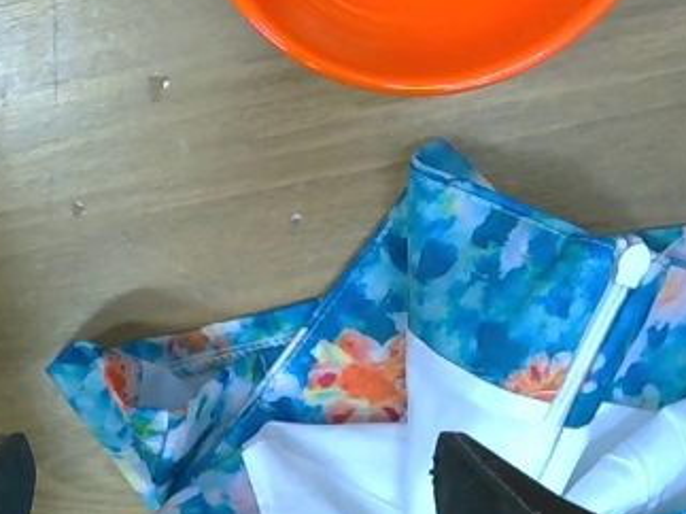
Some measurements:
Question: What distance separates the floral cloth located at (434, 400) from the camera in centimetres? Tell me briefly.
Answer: Around 24.0 cm.

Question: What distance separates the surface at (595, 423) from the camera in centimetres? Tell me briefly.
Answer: Around 25.6 cm.

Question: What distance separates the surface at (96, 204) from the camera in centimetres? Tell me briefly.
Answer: Around 26.8 cm.

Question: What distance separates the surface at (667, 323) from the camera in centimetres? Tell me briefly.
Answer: Around 26.6 cm.

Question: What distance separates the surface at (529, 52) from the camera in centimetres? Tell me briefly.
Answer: Around 20.2 cm.

